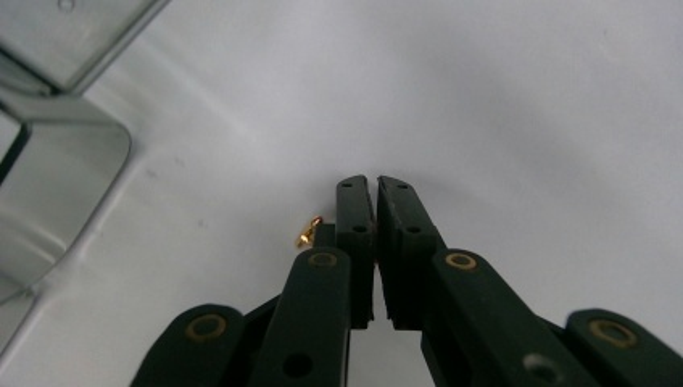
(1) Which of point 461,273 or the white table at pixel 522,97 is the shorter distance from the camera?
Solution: point 461,273
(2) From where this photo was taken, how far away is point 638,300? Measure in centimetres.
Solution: 12.5
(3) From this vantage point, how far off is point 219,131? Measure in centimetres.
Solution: 10.9
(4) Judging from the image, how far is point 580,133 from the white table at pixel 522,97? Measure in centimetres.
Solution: 2.3
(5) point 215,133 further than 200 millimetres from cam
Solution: No
